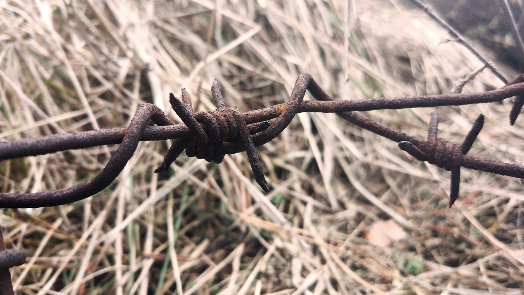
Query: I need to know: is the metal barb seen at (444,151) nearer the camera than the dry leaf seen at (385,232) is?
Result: Yes
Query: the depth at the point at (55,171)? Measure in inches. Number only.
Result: 12.1
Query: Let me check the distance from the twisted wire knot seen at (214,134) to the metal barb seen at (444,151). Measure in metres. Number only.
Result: 0.085
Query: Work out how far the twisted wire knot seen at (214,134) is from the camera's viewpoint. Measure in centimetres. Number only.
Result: 14.1
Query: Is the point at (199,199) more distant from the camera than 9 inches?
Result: Yes
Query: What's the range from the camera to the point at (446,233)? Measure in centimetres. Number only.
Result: 33.3
